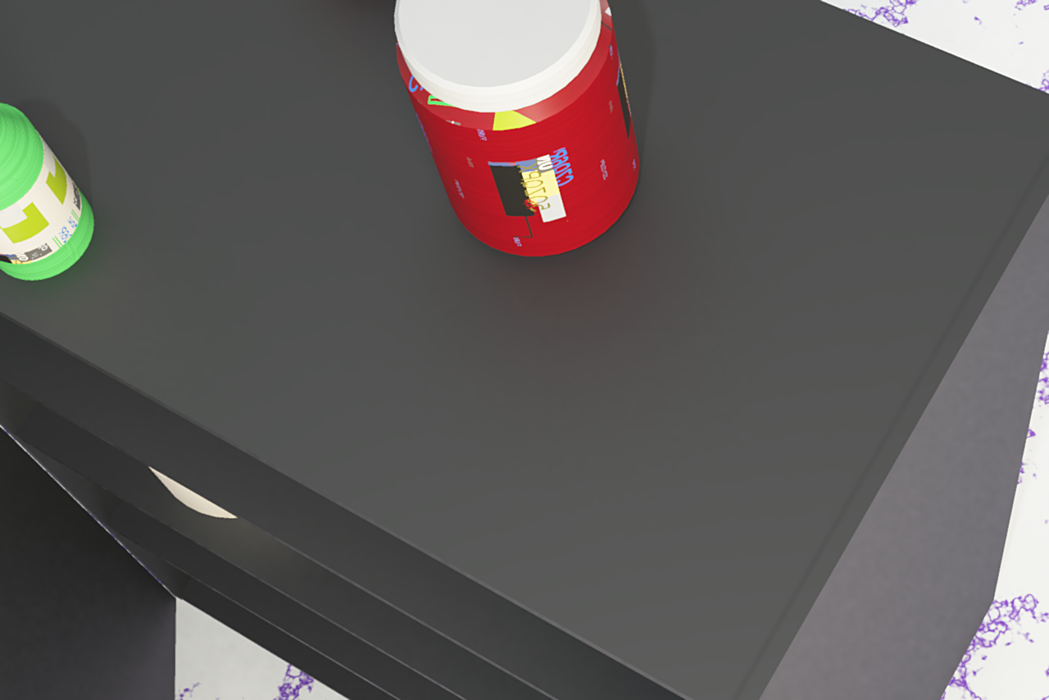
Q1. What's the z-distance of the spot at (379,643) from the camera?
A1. 1057 mm.

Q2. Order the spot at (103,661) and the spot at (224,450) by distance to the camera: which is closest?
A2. The spot at (224,450).

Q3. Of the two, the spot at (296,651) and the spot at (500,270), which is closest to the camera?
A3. The spot at (500,270).

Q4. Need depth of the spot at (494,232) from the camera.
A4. 771 mm.

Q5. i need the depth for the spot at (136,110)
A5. 849 mm.

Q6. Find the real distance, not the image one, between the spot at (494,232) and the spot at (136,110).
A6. 184 mm.

